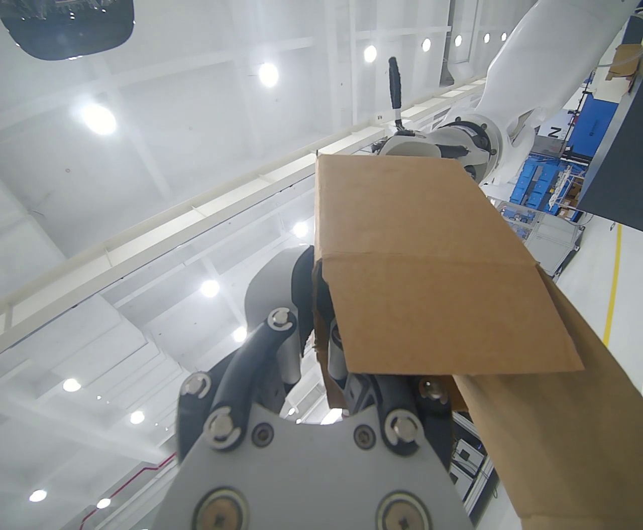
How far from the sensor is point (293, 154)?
513.0 centimetres

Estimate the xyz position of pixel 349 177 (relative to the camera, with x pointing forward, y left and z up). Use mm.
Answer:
(120, -18, 46)

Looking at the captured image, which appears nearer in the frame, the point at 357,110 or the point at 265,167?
the point at 265,167

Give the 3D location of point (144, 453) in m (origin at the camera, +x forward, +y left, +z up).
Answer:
(5.396, 4.064, -4.464)

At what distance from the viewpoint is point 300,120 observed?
16.868ft

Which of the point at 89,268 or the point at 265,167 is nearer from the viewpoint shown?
the point at 89,268

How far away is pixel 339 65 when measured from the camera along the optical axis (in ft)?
16.394

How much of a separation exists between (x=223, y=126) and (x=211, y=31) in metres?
1.351

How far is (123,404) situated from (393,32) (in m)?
10.237

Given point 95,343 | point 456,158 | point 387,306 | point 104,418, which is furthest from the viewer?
point 104,418

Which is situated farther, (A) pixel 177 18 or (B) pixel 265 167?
(B) pixel 265 167

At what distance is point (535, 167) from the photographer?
14.717ft

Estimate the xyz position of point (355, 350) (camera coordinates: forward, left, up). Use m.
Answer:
(0.071, -0.012, -0.025)

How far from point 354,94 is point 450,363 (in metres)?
6.808

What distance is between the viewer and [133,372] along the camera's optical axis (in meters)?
4.553

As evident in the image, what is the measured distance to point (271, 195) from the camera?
4537mm

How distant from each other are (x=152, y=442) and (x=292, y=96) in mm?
8488

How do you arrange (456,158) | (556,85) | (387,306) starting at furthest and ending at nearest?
(556,85) → (456,158) → (387,306)

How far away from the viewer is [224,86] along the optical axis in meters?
3.946

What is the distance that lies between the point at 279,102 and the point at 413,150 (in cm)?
558.7

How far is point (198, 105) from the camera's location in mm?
3829

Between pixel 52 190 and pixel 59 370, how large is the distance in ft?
9.539

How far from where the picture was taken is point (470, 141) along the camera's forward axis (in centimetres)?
19.6
